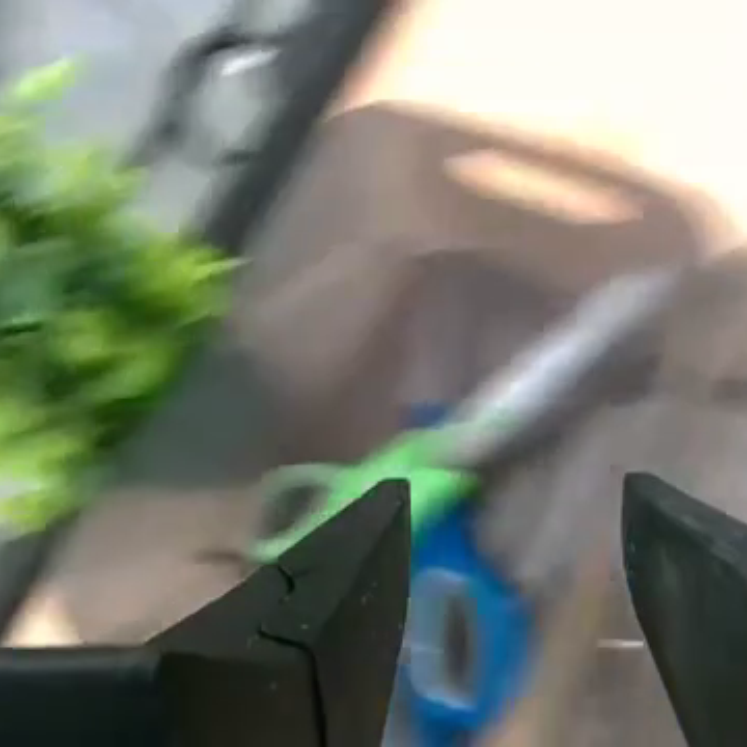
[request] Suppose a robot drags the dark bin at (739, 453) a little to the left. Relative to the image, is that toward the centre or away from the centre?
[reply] Toward the centre.
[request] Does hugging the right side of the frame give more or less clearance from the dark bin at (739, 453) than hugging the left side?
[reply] Less.
